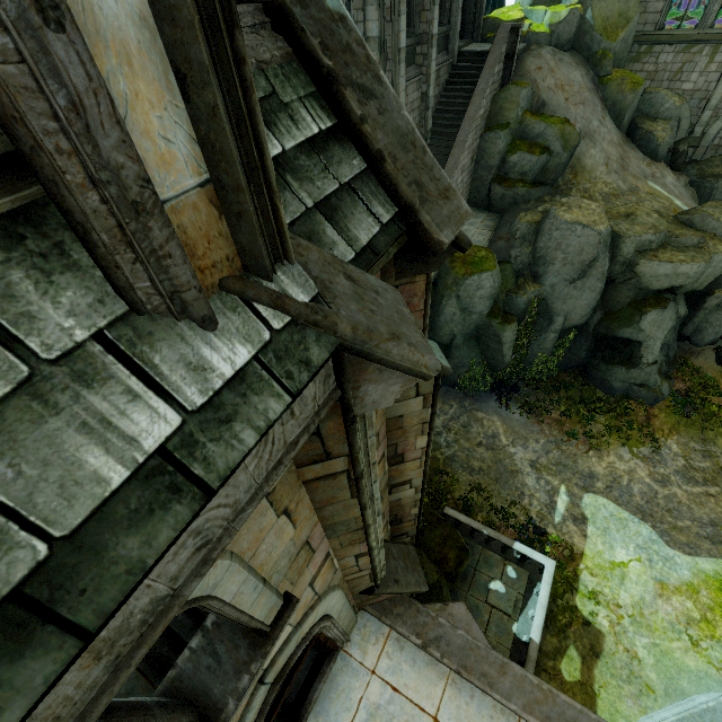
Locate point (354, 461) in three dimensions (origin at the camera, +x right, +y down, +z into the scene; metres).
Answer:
(-0.05, 0.84, 3.00)

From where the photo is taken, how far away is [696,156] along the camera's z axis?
21766 mm

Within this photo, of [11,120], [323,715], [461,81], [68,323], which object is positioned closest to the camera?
[11,120]

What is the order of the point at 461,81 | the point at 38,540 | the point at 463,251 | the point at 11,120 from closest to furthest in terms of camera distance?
the point at 11,120, the point at 38,540, the point at 463,251, the point at 461,81

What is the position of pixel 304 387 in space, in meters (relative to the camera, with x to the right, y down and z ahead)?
(-0.28, 0.13, 1.79)

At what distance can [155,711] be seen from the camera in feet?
8.24

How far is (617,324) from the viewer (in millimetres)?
16156

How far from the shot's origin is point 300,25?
2.94 meters

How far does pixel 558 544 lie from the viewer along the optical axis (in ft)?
45.0

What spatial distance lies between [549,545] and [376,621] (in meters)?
9.09

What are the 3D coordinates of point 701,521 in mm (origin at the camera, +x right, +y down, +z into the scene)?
(13264, 6269, 14078)

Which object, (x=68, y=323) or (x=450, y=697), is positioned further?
(x=450, y=697)

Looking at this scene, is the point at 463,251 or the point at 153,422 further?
the point at 463,251

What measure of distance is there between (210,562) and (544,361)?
63.5 ft

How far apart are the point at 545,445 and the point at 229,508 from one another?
18050mm

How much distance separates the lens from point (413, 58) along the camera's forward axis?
1538 centimetres

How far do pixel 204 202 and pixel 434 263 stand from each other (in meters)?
3.23

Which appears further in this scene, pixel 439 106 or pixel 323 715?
pixel 439 106

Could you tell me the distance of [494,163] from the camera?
18.4 m

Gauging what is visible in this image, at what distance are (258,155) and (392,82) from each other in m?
15.6

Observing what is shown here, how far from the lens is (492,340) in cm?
1681

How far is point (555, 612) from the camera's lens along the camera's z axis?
12.1 meters

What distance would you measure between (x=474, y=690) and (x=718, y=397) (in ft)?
60.4
